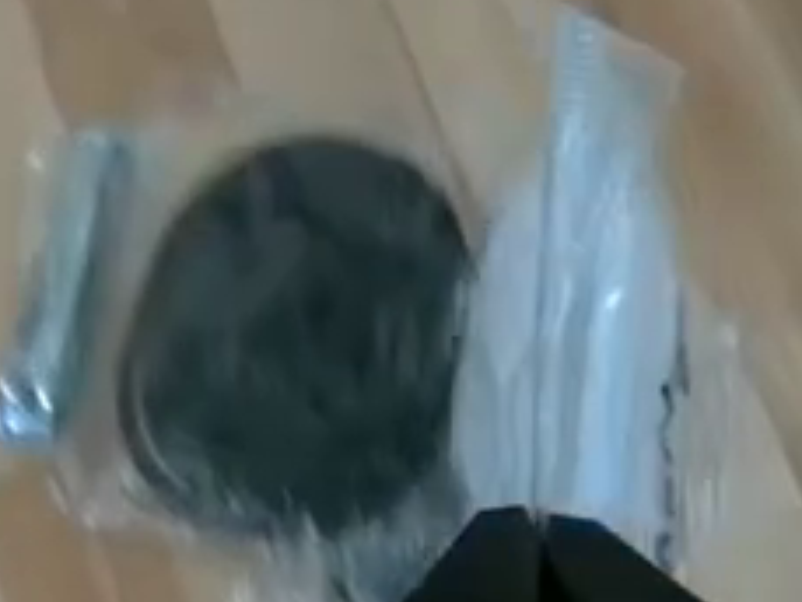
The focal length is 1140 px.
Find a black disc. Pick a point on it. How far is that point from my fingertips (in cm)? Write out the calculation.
Where the fingertips would meet: at (537, 549), depth ≈ 10.9 cm
Black disc: at (295, 334), depth ≈ 25.6 cm
Forward = object depth − fingertip depth = 25.6 − 10.9 = 14.7 cm
Right of the fingertips ≈ -4.0 cm
Down from the fingertips ≈ -2.3 cm
Total distance = √(forward² + right² + down²) = √(14.7² + (-4.0)² + (-2.3)²) = 15.4 cm
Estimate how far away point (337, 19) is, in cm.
29.8
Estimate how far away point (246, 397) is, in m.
0.251
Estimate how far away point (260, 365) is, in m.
0.253
